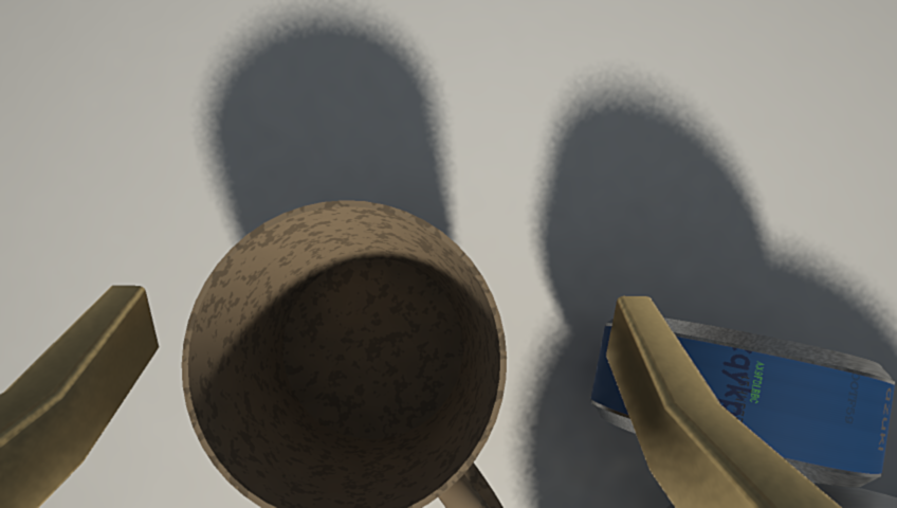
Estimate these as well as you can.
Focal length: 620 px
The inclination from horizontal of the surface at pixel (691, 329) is 58°.
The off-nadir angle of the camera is 6°.
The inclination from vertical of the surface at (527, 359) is 90°.
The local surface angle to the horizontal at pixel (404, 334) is 0°.
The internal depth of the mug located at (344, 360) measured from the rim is 7cm.
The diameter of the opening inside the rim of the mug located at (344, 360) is 9cm.
